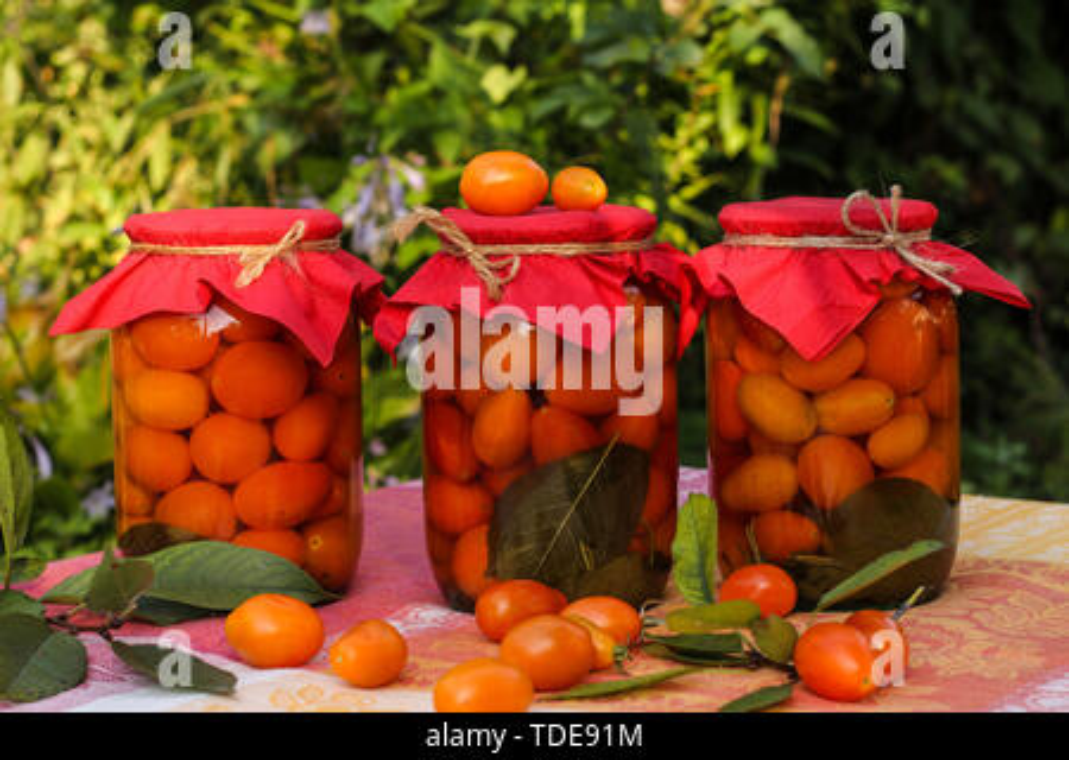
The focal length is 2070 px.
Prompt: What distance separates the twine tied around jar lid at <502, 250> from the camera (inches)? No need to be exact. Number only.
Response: 34

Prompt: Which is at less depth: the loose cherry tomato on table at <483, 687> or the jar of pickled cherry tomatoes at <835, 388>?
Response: loose cherry tomato on table

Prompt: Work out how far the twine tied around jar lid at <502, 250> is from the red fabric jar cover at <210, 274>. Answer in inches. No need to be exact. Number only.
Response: 5

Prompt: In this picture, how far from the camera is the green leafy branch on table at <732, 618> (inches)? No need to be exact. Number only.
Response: 31

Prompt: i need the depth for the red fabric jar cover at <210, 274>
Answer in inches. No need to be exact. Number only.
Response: 34

